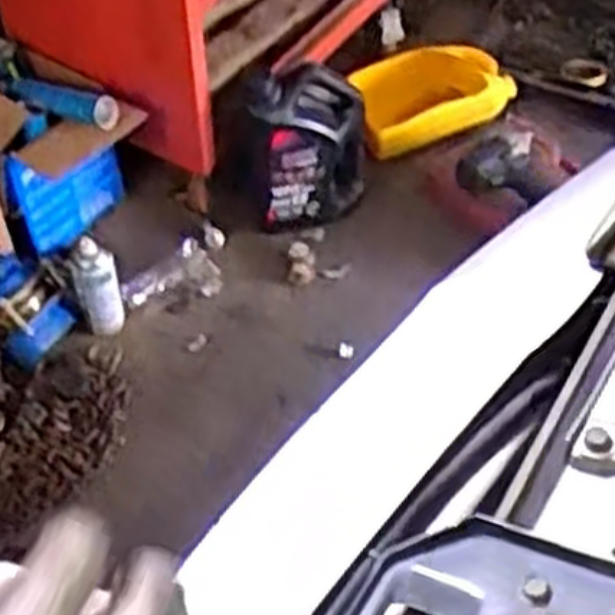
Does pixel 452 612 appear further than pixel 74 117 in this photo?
No

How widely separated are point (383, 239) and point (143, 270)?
0.431m

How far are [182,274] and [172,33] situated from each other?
44.8 centimetres

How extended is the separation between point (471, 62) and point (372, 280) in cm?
52.6

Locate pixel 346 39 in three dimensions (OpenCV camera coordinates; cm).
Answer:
(8.2, -56.9, 235.5)

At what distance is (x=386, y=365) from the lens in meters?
0.971

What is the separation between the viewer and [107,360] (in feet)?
5.990

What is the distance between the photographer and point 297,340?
6.180ft

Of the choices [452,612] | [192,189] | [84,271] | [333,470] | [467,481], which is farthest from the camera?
[192,189]

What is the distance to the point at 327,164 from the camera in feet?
6.266

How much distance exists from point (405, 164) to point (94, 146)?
1.881 feet

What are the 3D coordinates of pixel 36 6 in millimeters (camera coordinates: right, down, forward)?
(-457, -509, 1870)

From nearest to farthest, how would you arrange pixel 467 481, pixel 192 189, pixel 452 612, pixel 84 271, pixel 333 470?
pixel 452 612 < pixel 467 481 < pixel 333 470 < pixel 84 271 < pixel 192 189

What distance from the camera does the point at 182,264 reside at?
198.4 centimetres

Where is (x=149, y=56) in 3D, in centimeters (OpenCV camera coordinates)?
(-25.5, -40.3, 178.3)

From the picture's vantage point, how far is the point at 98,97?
5.925 ft

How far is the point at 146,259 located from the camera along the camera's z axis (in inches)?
79.00

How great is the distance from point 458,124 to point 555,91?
8.56 inches

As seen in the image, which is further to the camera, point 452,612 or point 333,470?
point 333,470

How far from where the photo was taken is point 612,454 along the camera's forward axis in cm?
62.1

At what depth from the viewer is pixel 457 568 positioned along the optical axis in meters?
0.603

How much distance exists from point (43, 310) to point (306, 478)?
0.983 metres

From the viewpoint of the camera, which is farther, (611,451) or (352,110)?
(352,110)
